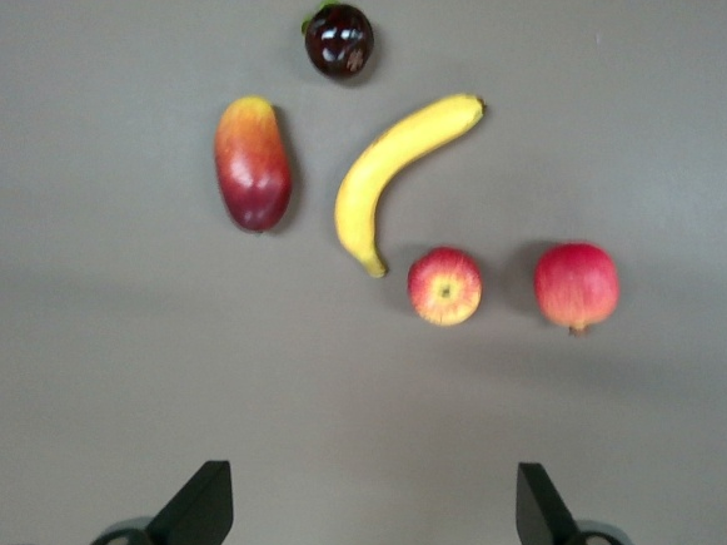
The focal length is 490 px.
What's the distance between the gripper's fingertips and the apple at (443, 286)?
A: 0.286 m
B: 0.157 m
A

left/right + up/down from the gripper axis to the banana
A: left: 0.047 m / down: 0.204 m
B: left: 0.047 m / up: 0.204 m
C: right: 0.047 m / down: 0.204 m
D: right: 0.047 m / up: 0.204 m
D

Looking down the gripper's axis, how far ahead of the tips is the banana?
A: 0.130 m
B: 0.285 m
B

